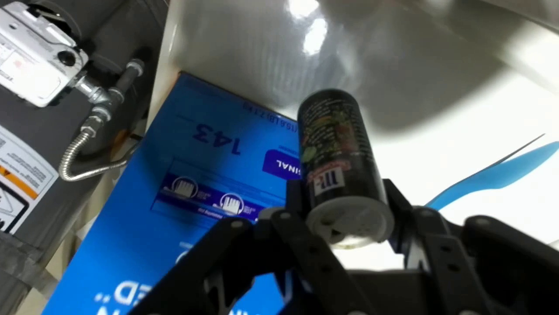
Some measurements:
Query: What is the depth value of point (326, 111)? Tell me briefly.
Result: Measured from the camera, point (326, 111) is 182 mm away.
Query: Point (304, 263) and point (138, 299): which is further from the camera? Tell me briefly.
Result: Between point (138, 299) and point (304, 263), the one that lies farther from the camera is point (138, 299).
Query: Compared with point (250, 162), is point (465, 228) closer to the camera?
Result: Yep.
Query: Check whether point (249, 76) lies at a greater depth than point (91, 122).
Result: Nope.
